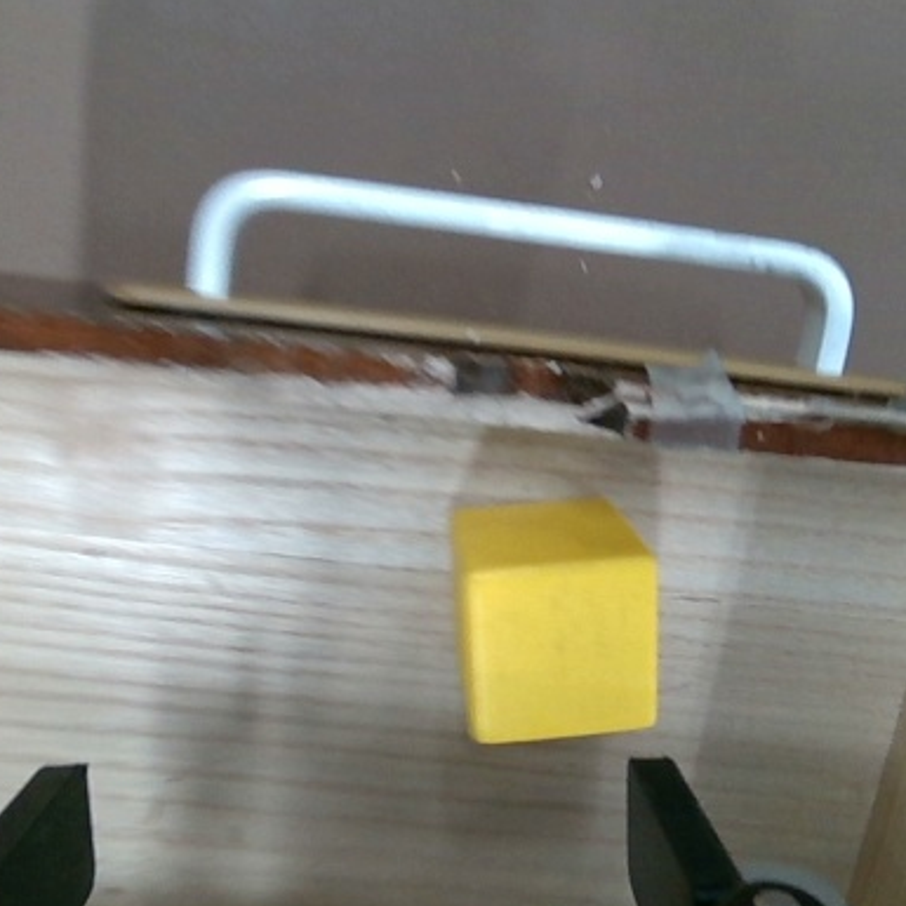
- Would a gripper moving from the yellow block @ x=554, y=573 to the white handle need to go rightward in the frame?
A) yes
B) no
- B
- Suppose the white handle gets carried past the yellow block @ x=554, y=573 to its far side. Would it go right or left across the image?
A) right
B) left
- A
